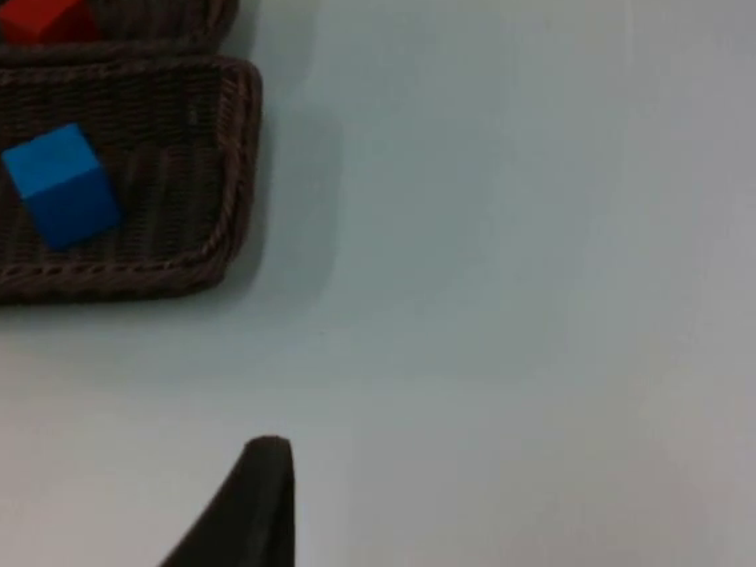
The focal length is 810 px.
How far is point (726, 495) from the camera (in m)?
0.391
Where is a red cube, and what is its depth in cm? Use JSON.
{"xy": [46, 12], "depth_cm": 60.8}
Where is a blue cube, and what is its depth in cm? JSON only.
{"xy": [55, 170], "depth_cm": 49.9}
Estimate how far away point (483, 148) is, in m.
0.564
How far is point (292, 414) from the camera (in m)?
0.444
